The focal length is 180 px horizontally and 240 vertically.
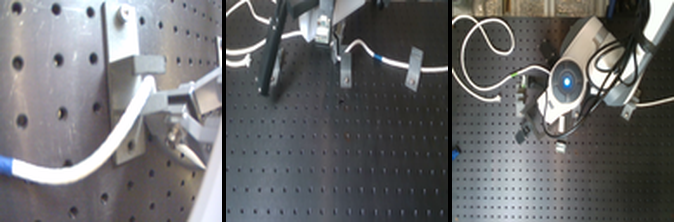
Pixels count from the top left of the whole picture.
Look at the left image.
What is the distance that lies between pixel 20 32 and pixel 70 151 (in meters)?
0.059

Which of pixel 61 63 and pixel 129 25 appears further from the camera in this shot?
pixel 129 25

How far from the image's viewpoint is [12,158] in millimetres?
83

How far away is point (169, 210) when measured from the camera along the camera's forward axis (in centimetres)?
16.5

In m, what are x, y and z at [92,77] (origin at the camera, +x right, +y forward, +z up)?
(-0.012, 0.114, 0.017)

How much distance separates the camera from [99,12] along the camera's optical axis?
0.115 meters

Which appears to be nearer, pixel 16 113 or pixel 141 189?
pixel 16 113

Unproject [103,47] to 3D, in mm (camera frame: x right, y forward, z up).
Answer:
(-6, 118, 32)

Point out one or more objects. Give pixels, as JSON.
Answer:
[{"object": "grey bracket fixture", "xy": [125, 52]}]

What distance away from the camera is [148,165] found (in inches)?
5.70

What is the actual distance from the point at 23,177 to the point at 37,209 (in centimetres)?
1.9

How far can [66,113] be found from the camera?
105mm

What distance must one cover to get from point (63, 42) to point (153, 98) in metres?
0.063

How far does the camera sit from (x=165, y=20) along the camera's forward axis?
0.157 metres

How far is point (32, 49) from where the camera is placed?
0.298 feet

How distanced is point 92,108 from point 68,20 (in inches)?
1.83

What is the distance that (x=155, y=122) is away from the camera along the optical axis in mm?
126

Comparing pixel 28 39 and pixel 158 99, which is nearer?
pixel 28 39
